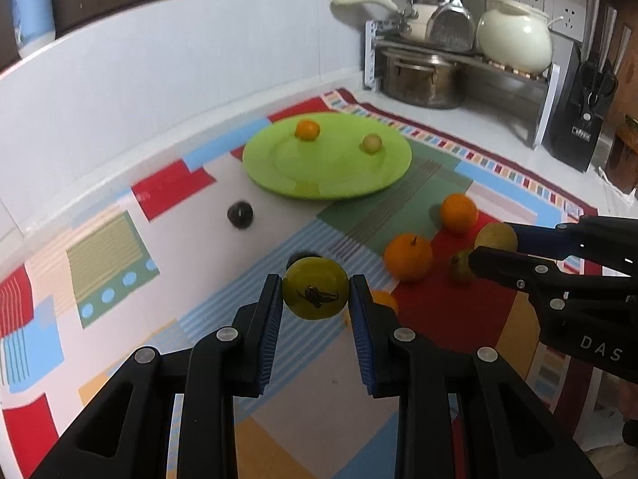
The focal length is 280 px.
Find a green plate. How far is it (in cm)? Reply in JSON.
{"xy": [329, 166], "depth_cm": 34.8}
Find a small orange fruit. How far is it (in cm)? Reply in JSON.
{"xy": [458, 211], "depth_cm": 24.0}
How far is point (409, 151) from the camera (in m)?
0.342
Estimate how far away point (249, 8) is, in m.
0.337
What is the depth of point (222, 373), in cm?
6.2
